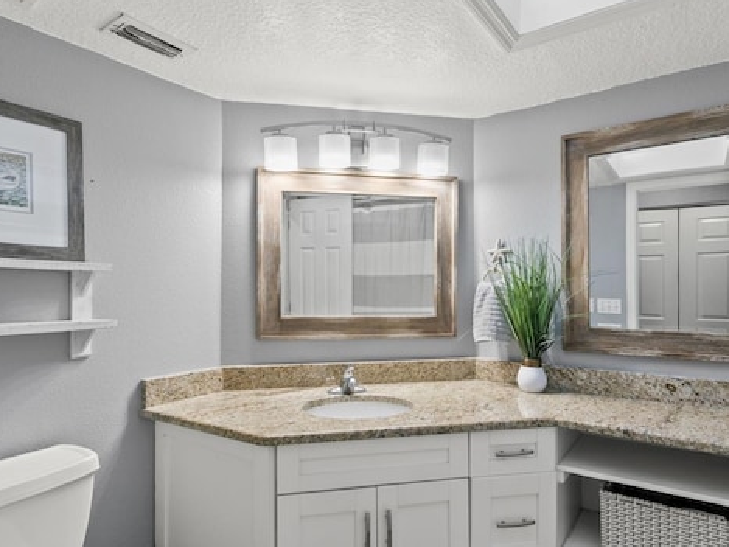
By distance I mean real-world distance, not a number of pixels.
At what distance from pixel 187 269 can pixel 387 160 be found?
96 cm

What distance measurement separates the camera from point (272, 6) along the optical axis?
146cm

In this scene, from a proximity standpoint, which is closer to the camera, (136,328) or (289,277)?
(136,328)

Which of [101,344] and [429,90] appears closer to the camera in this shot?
[101,344]

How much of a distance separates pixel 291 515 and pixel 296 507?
3 centimetres

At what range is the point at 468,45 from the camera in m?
1.68

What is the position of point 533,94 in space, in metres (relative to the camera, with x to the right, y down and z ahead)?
(0.70, -0.75, 2.10)

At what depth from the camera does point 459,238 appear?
236cm

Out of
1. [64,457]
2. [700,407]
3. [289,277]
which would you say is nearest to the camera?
[64,457]

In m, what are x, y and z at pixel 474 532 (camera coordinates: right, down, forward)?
(0.36, 0.84, 1.61)

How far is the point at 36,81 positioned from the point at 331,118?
1.10 m

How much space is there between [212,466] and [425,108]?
1693 millimetres

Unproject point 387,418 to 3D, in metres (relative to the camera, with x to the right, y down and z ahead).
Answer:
(0.08, 0.49, 1.67)

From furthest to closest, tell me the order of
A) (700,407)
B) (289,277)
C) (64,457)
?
1. (289,277)
2. (700,407)
3. (64,457)

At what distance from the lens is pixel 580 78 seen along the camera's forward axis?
1944 mm

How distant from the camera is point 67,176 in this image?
5.36 feet

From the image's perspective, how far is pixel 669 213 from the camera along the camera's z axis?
1902 millimetres

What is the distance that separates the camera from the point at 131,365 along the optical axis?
181 cm

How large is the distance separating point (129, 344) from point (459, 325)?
1.40 metres

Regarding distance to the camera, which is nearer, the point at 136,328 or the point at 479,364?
the point at 136,328

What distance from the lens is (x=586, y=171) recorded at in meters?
2.10

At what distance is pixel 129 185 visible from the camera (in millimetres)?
1815

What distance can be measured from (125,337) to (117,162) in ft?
2.06
